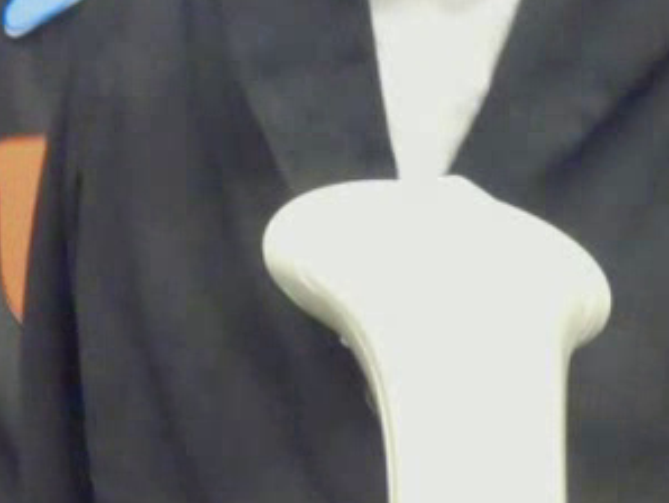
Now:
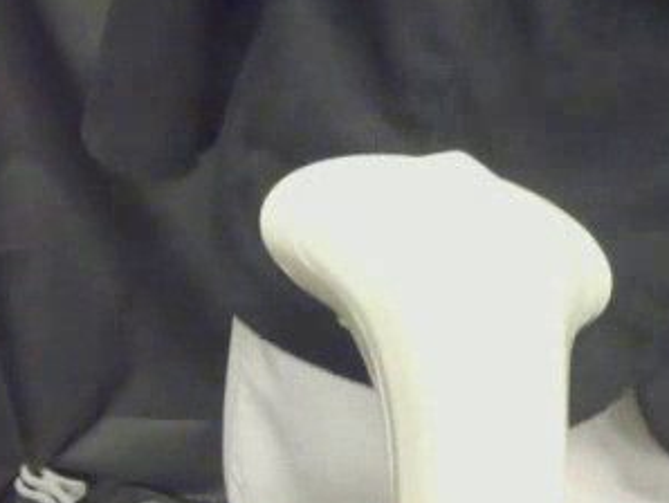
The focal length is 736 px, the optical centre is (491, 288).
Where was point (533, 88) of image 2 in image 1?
out of view
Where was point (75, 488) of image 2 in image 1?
out of view
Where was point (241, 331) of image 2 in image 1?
out of view
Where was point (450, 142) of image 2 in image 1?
out of view
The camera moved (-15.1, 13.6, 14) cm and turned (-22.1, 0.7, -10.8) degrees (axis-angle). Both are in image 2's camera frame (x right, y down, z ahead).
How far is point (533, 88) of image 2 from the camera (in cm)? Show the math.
In image 1: out of view, so can't triangulate
Depth: about 23.0 cm
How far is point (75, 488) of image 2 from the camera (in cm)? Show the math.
In image 1: out of view, so can't triangulate
Depth: about 115.7 cm
